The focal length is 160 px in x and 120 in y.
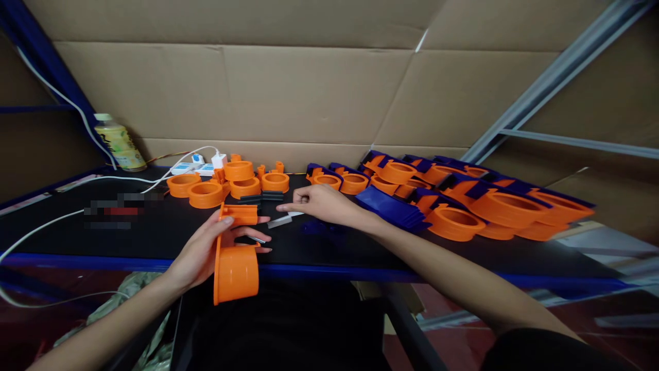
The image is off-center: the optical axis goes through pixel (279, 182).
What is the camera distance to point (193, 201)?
0.37 meters

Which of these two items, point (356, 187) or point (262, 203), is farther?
point (356, 187)

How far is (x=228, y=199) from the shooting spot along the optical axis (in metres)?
0.43

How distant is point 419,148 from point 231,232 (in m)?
0.61

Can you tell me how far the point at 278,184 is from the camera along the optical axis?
1.433 ft

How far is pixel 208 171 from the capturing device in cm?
48.9

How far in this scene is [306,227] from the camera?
0.32 meters

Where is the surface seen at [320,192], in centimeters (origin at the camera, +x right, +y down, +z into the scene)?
(6.6, 2.2, 26.3)

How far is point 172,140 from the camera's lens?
51.9 centimetres

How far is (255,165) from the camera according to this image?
553mm

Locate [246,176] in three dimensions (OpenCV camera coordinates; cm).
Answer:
(-8.5, -1.8, 42.6)

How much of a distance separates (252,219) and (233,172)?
0.674ft

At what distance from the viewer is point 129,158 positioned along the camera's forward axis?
479mm

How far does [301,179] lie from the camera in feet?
1.88

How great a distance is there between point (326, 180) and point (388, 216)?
17.7 centimetres

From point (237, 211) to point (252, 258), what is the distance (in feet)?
0.30

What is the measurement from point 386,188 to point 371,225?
28.6cm

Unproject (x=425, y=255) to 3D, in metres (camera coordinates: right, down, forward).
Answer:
(0.186, 0.124, 0.210)

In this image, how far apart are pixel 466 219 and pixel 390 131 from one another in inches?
12.99
